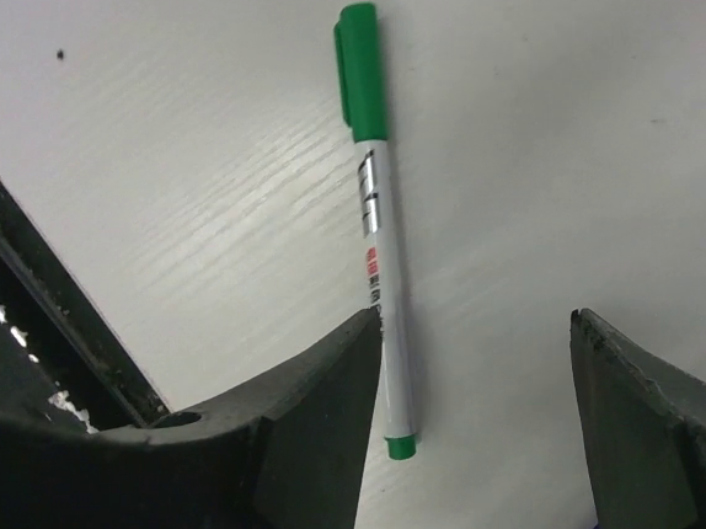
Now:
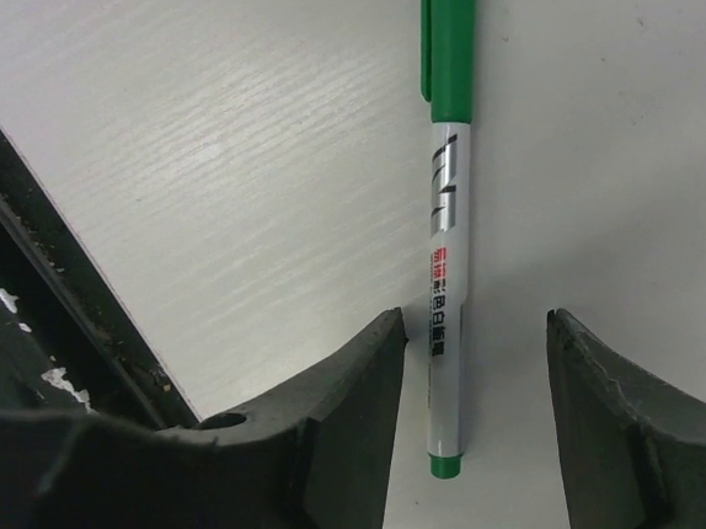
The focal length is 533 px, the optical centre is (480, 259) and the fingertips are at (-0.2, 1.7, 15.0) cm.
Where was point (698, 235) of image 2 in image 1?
[606, 212]
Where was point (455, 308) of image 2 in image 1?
[389, 300]
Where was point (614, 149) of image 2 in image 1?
[517, 146]
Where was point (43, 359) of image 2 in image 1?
[49, 385]
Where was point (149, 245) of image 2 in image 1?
[135, 280]
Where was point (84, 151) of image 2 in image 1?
[79, 207]
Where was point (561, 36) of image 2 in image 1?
[458, 59]
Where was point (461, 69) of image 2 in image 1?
[373, 96]
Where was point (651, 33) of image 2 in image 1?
[535, 47]
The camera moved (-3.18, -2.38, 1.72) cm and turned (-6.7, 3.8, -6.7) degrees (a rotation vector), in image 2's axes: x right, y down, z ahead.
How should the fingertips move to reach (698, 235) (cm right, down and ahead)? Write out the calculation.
Same point in image 1: (606, 212)
Lens distortion: small
Corrected for the turn = (606, 212) rotated by (6.7, -3.8, 6.7) degrees = (579, 163)
Disparity in x = 579 − 698 = -119 px
Pixels from centre = 579 − 480 = 99 px
Depth = (focal length × move right − pixels from centre × move ahead) ÷ disparity = (533 × (-3.18) − 99 × 1.72) ÷ (-119) = (-1694.94 − 170.28) ÷ (-119) = -1865.22 ÷ (-119) = 15.7 cm
Right of the camera = (x − centre x) × depth ÷ focal length = (698 − 480) × 15.7 ÷ 533 = 6.4 cm
Down from the camera = (y − centre y) × depth ÷ focal length = (235 − 259) × 15.7 ÷ 533 = -0.7 cm
From the fingertips = (right, down, depth) − fingertips = (6.4, -0.7, 15.7) − (-0.2, 1.7, 15.0) = (6.6, -2.4, 0.7) cm
Would closing now pinch that exact spot? no
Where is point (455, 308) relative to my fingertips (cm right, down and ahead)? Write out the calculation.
Same point in image 1: (389, 300)
Lens distortion: small
Corrected for the turn = (389, 300) rotated by (6.7, -3.8, 6.7) degrees = (352, 225)
Disparity in x = 352 − 455 = -103 px
Pixels from centre = 352 − 480 = -128 px
Depth = (focal length × move right − pixels from centre × move ahead) ÷ disparity = (533 × (-3.18) − (-128) × 1.72) ÷ (-103) = (-1694.94 − (-220.16)) ÷ (-103) = -1474.78 ÷ (-103) = 14.3 cm
Right of the camera = (x − centre x) × depth ÷ focal length = (455 − 480) × 14.3 ÷ 533 = -0.7 cm
Down from the camera = (y − centre y) × depth ÷ focal length = (308 − 259) × 14.3 ÷ 533 = 1.3 cm
From the fingertips = (right, down, depth) − fingertips = (-0.7, 1.3, 14.3) − (-0.2, 1.7, 15.0) = (-0.5, -0.4, -0.7) cm
Would closing now pinch that exact spot? yes
